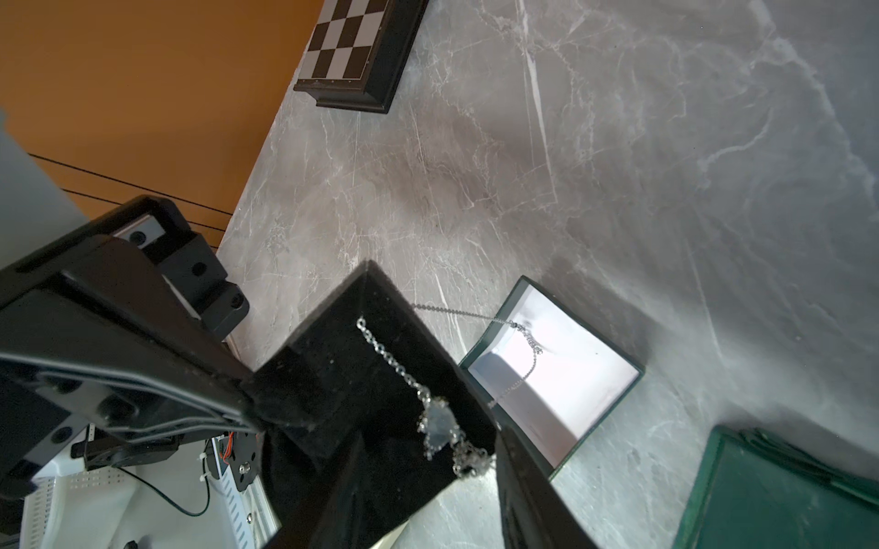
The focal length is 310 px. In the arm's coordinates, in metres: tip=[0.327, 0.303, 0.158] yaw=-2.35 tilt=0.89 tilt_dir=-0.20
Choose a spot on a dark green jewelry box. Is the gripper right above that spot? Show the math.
Dark green jewelry box: pixel (501, 315)
Going straight down, the gripper lands at: (432, 443)
Error right in the image ≈ -0.029 m (measured parallel to the ground, though from here the point appears right of the landing spot)
Error up in the image ≈ 0.050 m
Image right, in the arm's axes = (cos(yaw), sin(yaw)) = (cos(-2.35), sin(-2.35)) = (-0.703, -0.711)
Image up, in the arm's axes = (-sin(yaw), cos(yaw)) = (0.711, -0.703)
Move = error right · image right + error up · image up = -0.029 · (-0.703, -0.711) + 0.050 · (0.711, -0.703) = (0.056, -0.015) m
Goal = tip + move = (0.327, 0.303) + (0.056, -0.015) = (0.383, 0.288) m
Length of the move = √(0.056² + (-0.015)²) = 0.058 m
Lined up (within 0.02 m)? 0.058 ≥ 0.02, so no
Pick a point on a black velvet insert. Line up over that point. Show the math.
Black velvet insert: pixel (325, 391)
Going straight down, the gripper lands at: (432, 443)
Error right in the image ≈ -0.023 m
Error up in the image ≈ 0.014 m
Image right, in the arm's axes = (cos(yaw), sin(yaw)) = (cos(-2.35), sin(-2.35)) = (-0.703, -0.711)
Image up, in the arm's axes = (-sin(yaw), cos(yaw)) = (0.711, -0.703)
Move = error right · image right + error up · image up = -0.023 · (-0.703, -0.711) + 0.014 · (0.711, -0.703) = (0.026, 0.007) m
Goal = tip + move = (0.327, 0.303) + (0.026, 0.007) = (0.353, 0.310) m
Length of the move = √(0.026² + 0.007²) = 0.027 m
Lined up already (within 0.02 m)? 0.027 ≥ 0.02, so no
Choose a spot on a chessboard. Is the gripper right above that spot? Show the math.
Chessboard: pixel (355, 56)
Going straight down, the gripper lands at: (432, 443)
Error right in the image ≈ -0.171 m
Error up in the image ≈ 0.325 m
Image right, in the arm's axes = (cos(yaw), sin(yaw)) = (cos(-2.35), sin(-2.35)) = (-0.703, -0.711)
Image up, in the arm's axes = (-sin(yaw), cos(yaw)) = (0.711, -0.703)
Move = error right · image right + error up · image up = -0.171 · (-0.703, -0.711) + 0.325 · (0.711, -0.703) = (0.351, -0.107) m
Goal = tip + move = (0.327, 0.303) + (0.351, -0.107) = (0.678, 0.196) m
Length of the move = √(0.351² + (-0.107)²) = 0.367 m
Lined up (within 0.02 m)? 0.367 ≥ 0.02, so no
